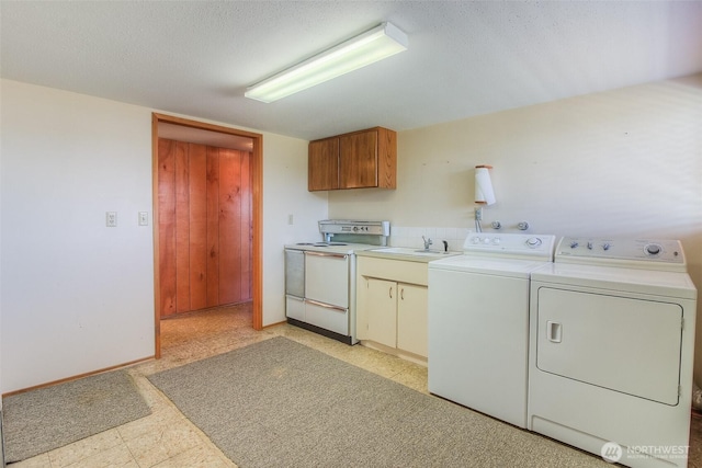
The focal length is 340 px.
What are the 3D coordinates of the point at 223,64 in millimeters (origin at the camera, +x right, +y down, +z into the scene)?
(-763, -1015, 2035)

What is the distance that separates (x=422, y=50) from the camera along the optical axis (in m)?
1.85

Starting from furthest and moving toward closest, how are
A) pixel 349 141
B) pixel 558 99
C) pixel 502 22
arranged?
pixel 349 141, pixel 558 99, pixel 502 22

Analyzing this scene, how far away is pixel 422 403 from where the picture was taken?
2236 millimetres

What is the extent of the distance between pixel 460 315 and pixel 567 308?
0.60m

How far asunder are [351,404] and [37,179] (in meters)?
2.68

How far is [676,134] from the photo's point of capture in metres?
2.17

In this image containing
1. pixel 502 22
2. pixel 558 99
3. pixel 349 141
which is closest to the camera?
pixel 502 22

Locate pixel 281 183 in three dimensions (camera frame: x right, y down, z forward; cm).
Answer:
(-80, -58, 389)

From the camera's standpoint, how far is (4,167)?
2279mm

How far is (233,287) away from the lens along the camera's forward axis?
477 cm

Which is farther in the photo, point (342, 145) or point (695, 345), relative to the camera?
point (342, 145)

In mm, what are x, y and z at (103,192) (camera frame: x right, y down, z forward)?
(-1941, -327, 2674)

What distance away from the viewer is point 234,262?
476cm

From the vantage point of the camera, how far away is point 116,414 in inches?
83.0

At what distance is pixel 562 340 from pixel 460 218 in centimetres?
151

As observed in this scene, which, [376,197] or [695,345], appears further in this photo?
[376,197]

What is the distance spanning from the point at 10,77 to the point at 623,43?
367cm

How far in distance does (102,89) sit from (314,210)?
237cm

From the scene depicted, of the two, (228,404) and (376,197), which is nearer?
(228,404)

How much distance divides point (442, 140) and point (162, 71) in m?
2.34

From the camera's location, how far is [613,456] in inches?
66.9

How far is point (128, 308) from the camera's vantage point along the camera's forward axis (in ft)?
9.29
